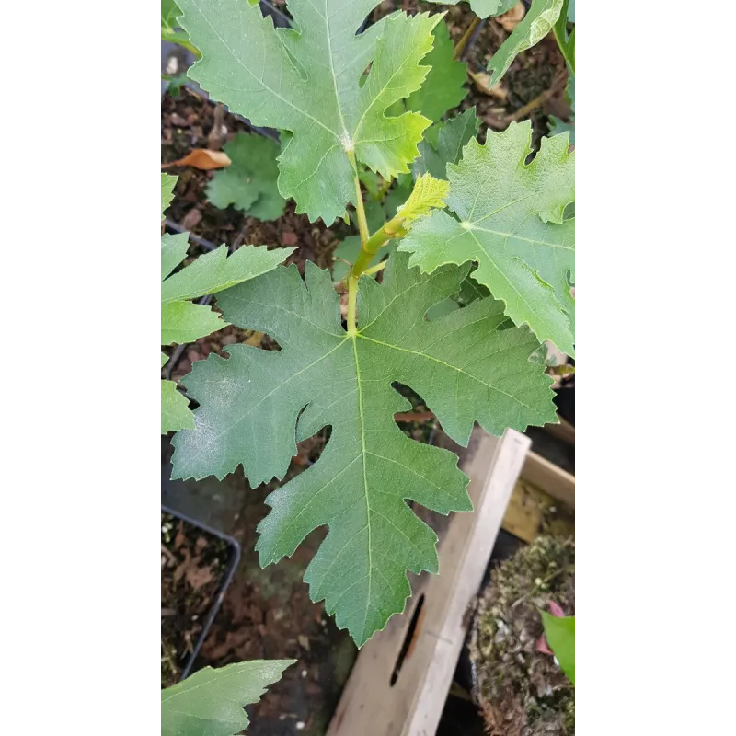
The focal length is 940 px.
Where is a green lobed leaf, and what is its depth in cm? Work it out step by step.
Pixel: (357, 421)
Opposite edges: (263, 565), (448, 267)
Size in pixels = sqrt((448 - 263)^2 + (565 - 267)^2) = 351 px
Real size: about 16.0 cm
Depth = focal length * real size / size in pixels = 940 * 16.0 / 351 = 42.8 cm
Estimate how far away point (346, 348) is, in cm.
44.2
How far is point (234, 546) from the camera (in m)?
0.564
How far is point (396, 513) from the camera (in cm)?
42.1
